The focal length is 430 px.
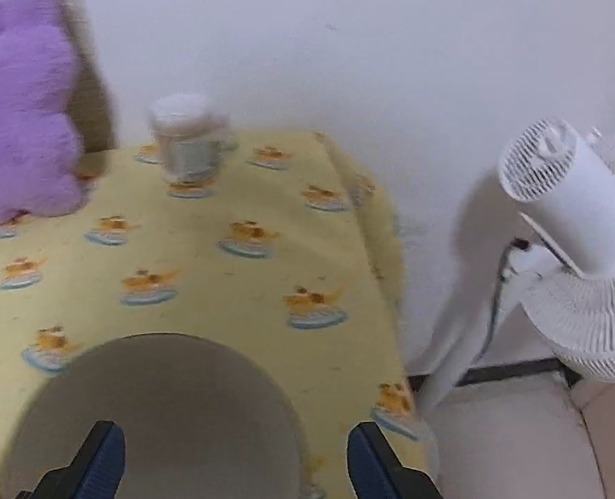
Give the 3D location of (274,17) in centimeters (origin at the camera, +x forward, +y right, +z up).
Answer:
(36.7, -2.2, 22.3)

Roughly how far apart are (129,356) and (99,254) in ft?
0.531

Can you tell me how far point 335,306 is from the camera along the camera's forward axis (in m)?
0.285

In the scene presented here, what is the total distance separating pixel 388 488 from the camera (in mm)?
83

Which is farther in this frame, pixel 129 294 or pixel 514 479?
pixel 514 479

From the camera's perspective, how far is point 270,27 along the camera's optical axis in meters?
0.373

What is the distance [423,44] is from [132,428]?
430mm

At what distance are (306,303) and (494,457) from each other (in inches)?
35.60

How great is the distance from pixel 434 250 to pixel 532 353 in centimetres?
59.3

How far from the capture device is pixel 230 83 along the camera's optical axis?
16.03 inches

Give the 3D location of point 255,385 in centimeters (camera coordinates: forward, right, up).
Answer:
(16.9, -2.1, -5.6)

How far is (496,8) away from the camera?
0.375m

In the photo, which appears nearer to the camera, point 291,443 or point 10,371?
point 291,443

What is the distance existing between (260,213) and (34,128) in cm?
20.1

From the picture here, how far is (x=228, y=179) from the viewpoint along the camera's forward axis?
1.241 feet

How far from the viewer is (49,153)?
302 millimetres

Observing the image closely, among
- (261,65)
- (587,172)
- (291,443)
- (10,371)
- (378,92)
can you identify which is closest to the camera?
(291,443)

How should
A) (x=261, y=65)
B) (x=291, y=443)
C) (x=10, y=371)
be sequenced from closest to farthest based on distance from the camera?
(x=291, y=443)
(x=10, y=371)
(x=261, y=65)

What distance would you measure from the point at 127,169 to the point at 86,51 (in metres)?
0.131

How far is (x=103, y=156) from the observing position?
16.02 inches

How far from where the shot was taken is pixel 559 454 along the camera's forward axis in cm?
90.7

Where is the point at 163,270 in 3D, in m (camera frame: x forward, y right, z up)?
(0.298, -0.104, -0.014)

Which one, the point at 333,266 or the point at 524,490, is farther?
the point at 524,490
